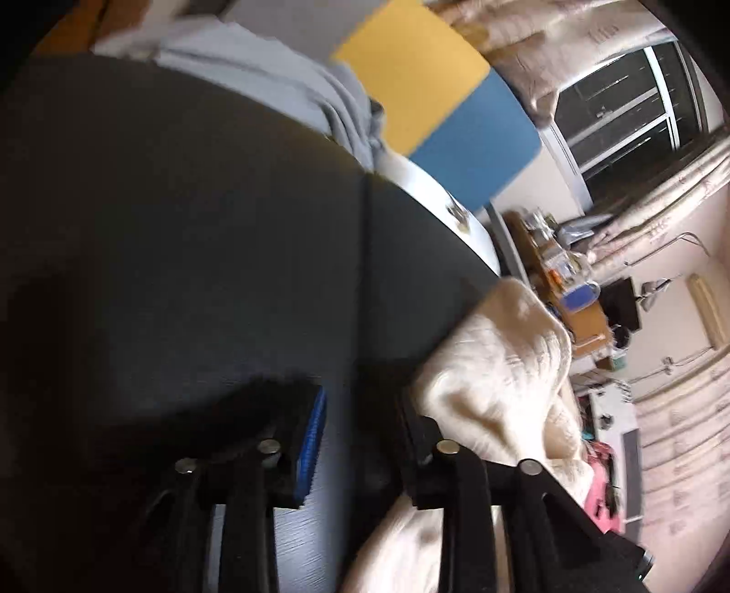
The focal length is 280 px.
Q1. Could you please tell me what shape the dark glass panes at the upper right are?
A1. Roughly rectangular

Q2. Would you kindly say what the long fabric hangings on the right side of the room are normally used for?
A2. Covering windows

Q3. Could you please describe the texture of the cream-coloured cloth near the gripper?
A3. The cream cloth looks soft and fleecy, with rumpled folds.

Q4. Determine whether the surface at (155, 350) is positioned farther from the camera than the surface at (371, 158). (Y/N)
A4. N

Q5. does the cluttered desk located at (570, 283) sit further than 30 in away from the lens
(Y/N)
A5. Y

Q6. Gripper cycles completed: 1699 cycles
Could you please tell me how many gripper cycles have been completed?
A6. 1699 cycles

